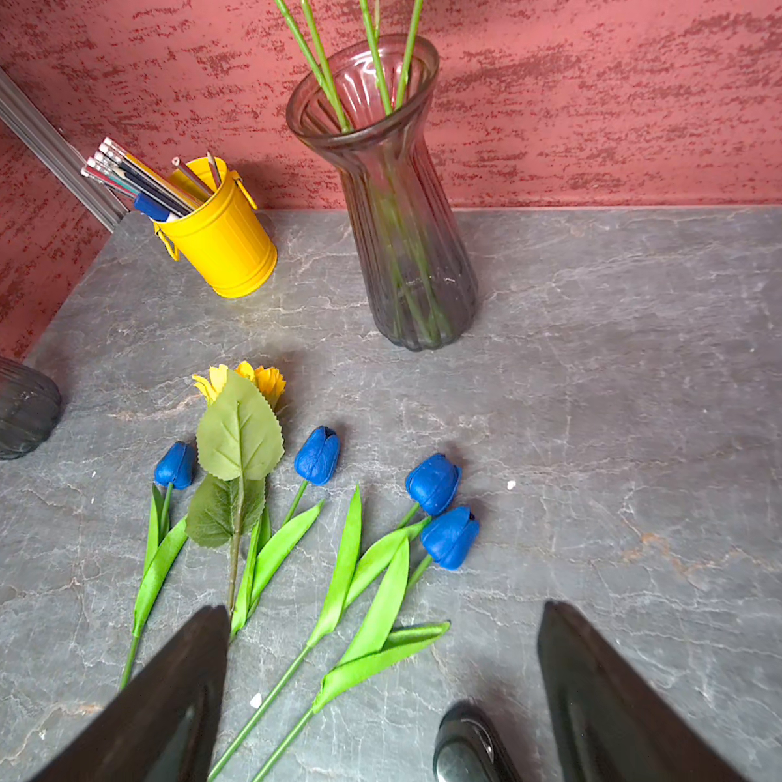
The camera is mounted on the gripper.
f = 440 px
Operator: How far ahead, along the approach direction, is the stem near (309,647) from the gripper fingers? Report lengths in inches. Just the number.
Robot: 5.6
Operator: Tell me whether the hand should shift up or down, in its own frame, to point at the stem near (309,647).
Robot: down
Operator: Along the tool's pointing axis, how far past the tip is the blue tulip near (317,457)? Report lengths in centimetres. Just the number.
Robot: 23.9
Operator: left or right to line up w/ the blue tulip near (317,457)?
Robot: left
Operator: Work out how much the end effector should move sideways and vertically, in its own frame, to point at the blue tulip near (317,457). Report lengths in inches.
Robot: left by 2.0, then down by 5.0
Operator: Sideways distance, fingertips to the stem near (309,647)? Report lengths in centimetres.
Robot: left by 5.1
